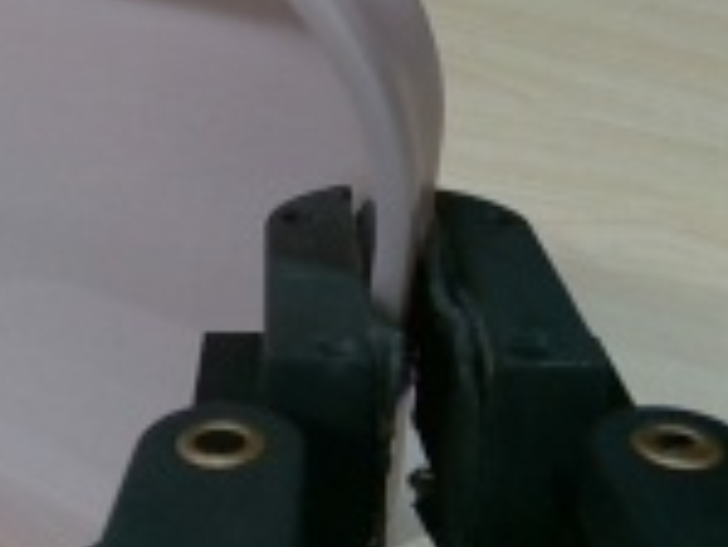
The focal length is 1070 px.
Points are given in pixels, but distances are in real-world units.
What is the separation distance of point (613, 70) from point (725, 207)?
2.75 inches

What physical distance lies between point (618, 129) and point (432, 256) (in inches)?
11.99

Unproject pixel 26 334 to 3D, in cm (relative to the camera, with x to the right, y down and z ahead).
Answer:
(-5.7, 1.0, 17.6)

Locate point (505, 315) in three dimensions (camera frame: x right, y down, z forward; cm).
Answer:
(1.1, 0.3, 8.3)

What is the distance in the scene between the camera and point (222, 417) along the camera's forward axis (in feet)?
0.24

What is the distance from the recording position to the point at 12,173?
0.16 meters

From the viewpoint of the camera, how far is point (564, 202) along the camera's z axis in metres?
0.37

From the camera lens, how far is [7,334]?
0.18 m

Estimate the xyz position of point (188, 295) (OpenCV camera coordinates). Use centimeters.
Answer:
(-2.7, 0.3, 15.9)

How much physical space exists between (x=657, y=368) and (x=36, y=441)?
8.25 inches

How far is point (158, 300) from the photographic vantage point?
162 millimetres

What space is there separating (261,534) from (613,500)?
0.073ft

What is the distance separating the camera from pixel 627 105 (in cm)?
38.8

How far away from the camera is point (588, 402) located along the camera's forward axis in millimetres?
78

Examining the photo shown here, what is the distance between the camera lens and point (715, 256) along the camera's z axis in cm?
35.3

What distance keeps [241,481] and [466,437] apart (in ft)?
0.07

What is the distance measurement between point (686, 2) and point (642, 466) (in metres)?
0.37

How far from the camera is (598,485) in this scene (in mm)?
71
